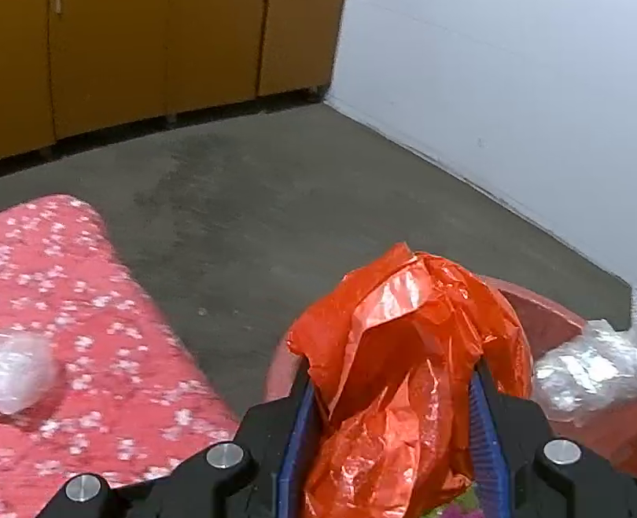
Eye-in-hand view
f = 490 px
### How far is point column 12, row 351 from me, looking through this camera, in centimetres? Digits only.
23.1

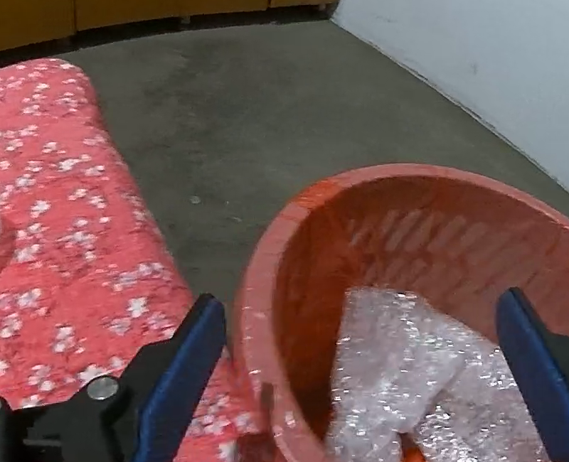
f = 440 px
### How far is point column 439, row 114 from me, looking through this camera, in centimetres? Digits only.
136.3

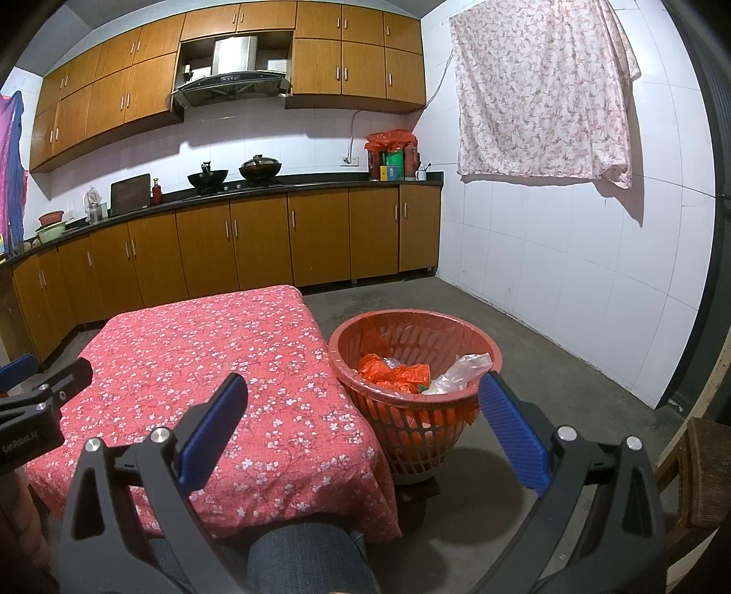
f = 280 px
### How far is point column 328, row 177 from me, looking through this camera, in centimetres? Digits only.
220.1

